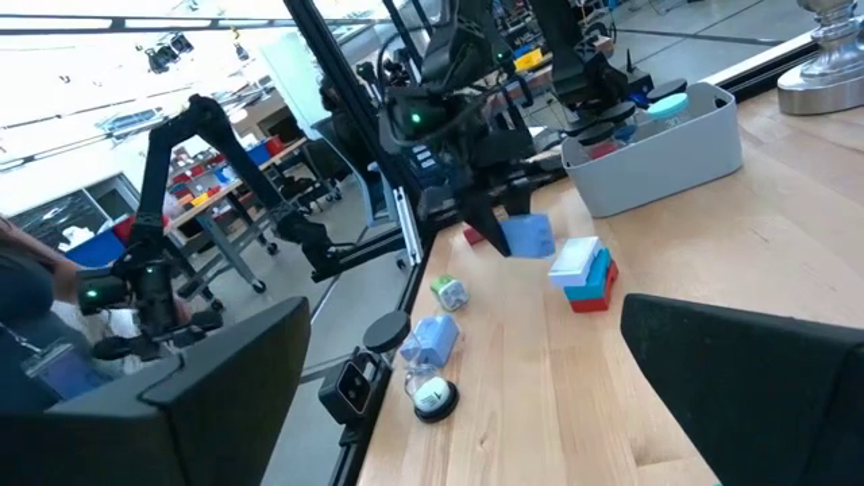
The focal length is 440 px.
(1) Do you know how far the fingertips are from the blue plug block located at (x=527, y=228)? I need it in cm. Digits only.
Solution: 39.9
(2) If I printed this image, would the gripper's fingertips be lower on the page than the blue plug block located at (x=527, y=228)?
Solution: yes
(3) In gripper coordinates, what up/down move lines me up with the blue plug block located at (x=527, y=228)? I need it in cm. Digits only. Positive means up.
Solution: -10.4
